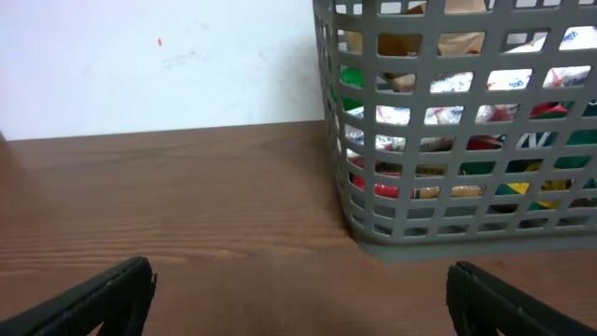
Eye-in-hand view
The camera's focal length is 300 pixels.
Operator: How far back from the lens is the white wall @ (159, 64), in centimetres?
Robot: About 53.9cm.
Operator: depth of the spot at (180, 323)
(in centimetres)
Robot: About 25.9cm.
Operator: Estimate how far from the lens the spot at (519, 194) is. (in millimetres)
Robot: About 257mm.
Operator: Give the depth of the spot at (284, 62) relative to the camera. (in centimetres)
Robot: About 54.7cm.
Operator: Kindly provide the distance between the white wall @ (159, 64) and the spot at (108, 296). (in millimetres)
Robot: About 551mm.
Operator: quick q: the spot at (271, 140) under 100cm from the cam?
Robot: Yes.
